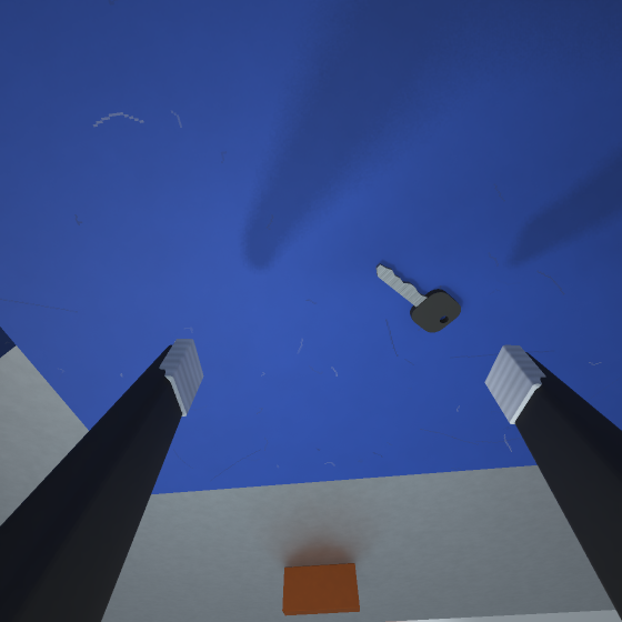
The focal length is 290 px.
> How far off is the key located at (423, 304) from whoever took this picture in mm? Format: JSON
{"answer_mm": 130}
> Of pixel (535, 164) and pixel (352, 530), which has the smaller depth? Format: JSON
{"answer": "pixel (535, 164)"}
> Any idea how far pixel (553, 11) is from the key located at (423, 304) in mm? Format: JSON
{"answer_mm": 95}
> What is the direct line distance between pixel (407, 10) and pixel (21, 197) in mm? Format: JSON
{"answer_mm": 140}
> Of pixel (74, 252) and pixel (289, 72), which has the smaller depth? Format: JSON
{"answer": "pixel (289, 72)"}
